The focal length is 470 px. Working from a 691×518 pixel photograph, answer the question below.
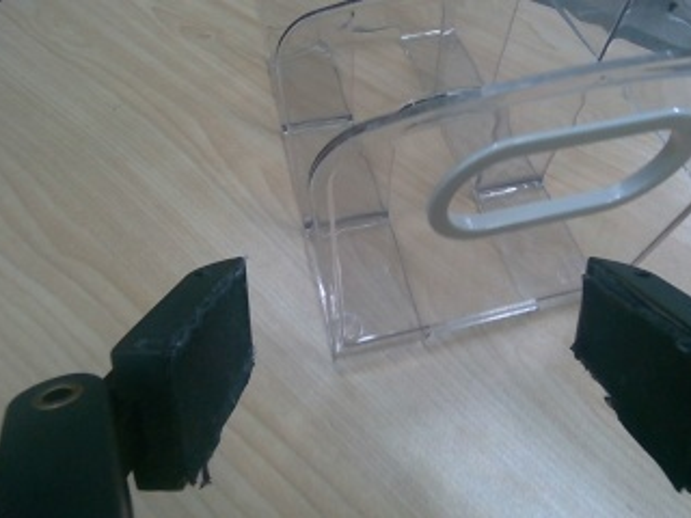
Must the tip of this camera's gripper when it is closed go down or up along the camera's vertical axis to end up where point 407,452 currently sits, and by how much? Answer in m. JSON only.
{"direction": "down", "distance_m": 0.077}

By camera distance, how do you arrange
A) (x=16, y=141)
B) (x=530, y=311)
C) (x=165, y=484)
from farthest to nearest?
(x=16, y=141) > (x=530, y=311) > (x=165, y=484)

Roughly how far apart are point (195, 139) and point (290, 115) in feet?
0.206

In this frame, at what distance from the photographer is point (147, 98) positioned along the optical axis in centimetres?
32.9

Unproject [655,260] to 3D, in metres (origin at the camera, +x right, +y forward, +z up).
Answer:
(0.168, 0.244, -0.001)

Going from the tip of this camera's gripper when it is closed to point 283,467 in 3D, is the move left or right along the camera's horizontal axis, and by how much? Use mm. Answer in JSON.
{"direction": "left", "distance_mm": 41}

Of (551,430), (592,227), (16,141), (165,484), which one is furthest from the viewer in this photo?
(16,141)

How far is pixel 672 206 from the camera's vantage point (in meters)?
0.261

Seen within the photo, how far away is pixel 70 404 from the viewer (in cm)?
6.3

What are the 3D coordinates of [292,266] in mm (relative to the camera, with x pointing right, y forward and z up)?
(-28, 253, -4)

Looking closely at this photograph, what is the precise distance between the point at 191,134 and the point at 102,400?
0.272m

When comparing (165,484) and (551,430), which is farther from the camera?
(551,430)

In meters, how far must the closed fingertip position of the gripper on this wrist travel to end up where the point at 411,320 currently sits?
0.125

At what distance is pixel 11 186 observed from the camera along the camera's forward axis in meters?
0.292

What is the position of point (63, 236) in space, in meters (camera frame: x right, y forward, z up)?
(-0.157, 0.271, 0.013)

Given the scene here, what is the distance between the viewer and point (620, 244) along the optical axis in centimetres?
24.9

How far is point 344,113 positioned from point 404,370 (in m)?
0.178

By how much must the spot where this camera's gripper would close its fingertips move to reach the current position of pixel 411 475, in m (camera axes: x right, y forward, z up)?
(0.013, 0.085, -0.085)

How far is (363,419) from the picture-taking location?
8.26 inches

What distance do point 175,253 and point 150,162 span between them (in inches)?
2.87

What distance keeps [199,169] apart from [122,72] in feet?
0.390

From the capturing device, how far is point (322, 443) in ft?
0.675

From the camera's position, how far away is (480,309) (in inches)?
9.21

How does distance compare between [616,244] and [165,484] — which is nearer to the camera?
[165,484]

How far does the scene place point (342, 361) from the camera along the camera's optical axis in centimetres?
22.5

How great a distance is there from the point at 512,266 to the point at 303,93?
18.4 cm

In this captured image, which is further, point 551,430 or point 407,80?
point 407,80
